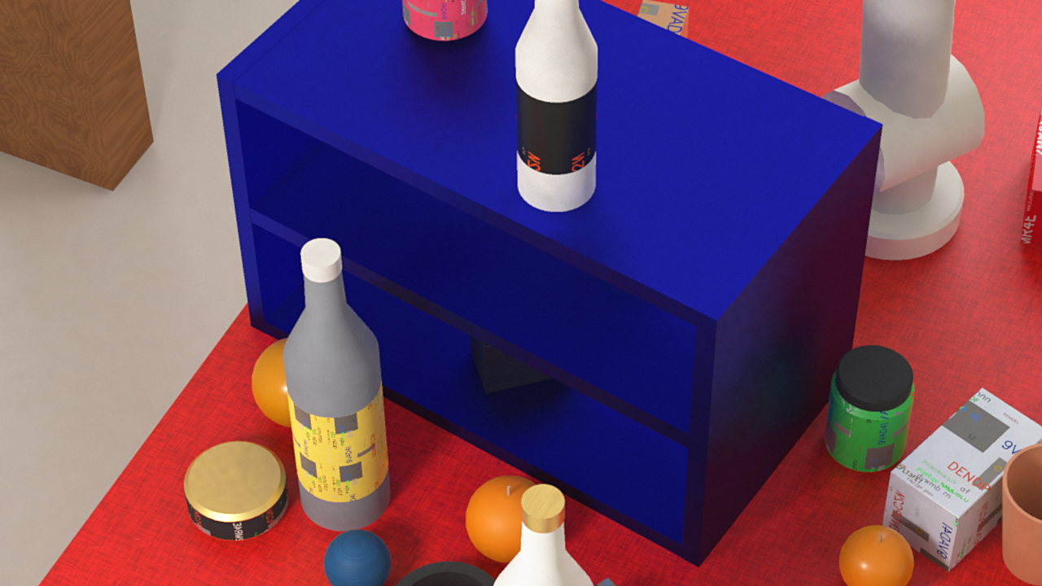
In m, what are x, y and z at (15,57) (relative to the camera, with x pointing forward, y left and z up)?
(3.148, 0.643, 0.300)

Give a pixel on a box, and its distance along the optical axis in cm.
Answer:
[957,479], 200.6 cm

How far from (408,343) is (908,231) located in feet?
1.529

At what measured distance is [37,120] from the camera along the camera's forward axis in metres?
3.222

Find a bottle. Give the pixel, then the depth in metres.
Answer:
[335,401], 1.945 metres

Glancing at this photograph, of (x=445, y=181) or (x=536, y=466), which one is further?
(x=536, y=466)

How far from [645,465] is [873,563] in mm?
221

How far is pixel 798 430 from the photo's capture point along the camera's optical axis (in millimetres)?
2118

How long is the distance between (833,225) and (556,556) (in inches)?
15.32

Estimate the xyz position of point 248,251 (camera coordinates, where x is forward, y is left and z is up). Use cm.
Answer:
(214.4, 23.6, 3.6)

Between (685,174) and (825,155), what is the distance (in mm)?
111

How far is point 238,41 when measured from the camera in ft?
11.342

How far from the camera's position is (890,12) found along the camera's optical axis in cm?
210.2

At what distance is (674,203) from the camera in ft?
6.217

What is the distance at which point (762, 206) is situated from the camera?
74.48 inches

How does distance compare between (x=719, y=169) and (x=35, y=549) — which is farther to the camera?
(x=35, y=549)

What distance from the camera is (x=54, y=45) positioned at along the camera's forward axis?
10.153ft

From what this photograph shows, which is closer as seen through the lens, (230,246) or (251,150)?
(251,150)

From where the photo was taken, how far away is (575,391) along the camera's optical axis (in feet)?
7.044
